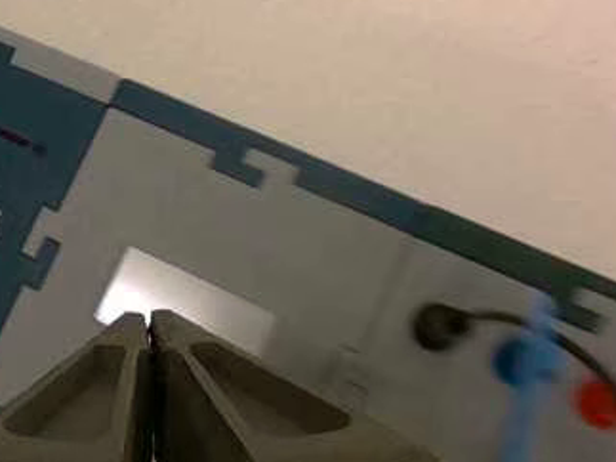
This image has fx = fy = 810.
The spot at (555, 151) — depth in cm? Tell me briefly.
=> Looks like 34.0 centimeters.
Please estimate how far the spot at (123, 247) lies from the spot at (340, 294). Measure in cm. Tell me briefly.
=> My estimate is 6.6 centimeters.
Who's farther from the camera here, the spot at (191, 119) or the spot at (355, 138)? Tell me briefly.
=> The spot at (355, 138) is the farther one.
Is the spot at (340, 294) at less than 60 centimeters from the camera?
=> Yes.
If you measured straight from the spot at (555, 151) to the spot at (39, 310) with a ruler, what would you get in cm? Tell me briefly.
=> It comes to 20.7 centimeters.
